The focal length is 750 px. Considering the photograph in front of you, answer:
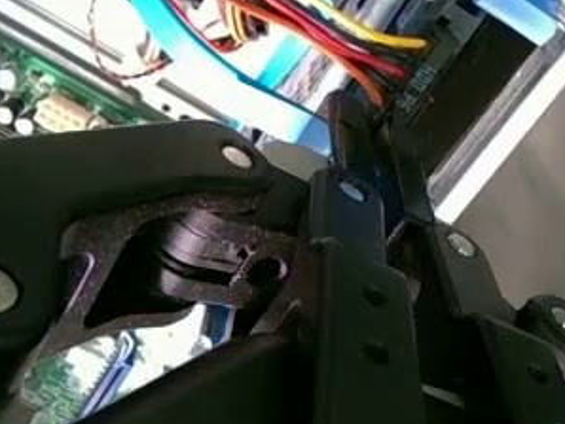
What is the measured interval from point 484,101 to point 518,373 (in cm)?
8.3

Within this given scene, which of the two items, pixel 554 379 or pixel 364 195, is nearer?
pixel 554 379

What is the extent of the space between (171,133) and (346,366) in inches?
1.86

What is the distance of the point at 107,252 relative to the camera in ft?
0.315

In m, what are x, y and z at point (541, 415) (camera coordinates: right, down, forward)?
(0.030, 0.024, 0.087)

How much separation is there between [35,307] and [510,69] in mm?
120

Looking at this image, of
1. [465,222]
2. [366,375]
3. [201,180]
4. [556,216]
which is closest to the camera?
[366,375]

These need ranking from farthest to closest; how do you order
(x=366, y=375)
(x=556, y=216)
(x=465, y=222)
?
1. (x=465, y=222)
2. (x=556, y=216)
3. (x=366, y=375)

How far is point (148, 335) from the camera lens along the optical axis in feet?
1.207

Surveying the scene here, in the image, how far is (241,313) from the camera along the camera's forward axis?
116mm

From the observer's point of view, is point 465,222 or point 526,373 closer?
point 526,373

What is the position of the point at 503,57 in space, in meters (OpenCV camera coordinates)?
(0.047, -0.033, 0.157)

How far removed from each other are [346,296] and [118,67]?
0.244 meters

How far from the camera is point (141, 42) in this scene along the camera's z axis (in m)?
0.304

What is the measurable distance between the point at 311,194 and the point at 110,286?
3.4cm

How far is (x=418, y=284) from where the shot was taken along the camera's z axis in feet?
0.400

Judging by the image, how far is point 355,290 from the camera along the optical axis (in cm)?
9.4

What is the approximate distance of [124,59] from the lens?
1.010 feet

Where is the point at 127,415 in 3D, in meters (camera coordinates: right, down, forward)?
(-0.015, 0.020, 0.073)

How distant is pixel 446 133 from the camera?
6.52 inches

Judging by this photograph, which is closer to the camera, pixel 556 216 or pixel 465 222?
pixel 556 216

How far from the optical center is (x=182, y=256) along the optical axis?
0.358 feet
